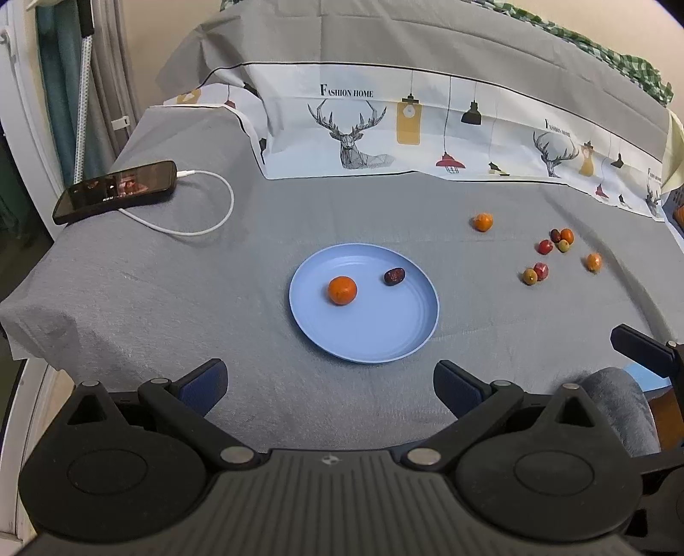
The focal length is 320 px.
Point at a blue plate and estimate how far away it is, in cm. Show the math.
Location: (385, 338)
Edge pixels: (289, 287), (438, 319)
Span in pixels = √((438 − 289)² + (319 − 287)²) = 152 px
Actual span ≈ 20.0 cm
Distance = focal length × actual span ÷ span in pixels = 320 × 20.0 ÷ 152 = 42.1 cm
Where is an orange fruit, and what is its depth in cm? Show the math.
Location: (342, 290)
Edge pixels: (327, 290), (357, 290)
Span in pixels = 357 − 327 = 30 px
Actual span ≈ 3.9 cm
Distance = focal length × actual span ÷ span in pixels = 320 × 3.9 ÷ 30 = 41.6 cm
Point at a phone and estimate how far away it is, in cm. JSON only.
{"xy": [116, 191], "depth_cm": 29.3}
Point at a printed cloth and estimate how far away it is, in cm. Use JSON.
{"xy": [428, 137], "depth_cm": 71.4}
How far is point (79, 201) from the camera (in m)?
0.276
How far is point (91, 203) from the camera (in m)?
0.276
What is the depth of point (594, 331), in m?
0.414
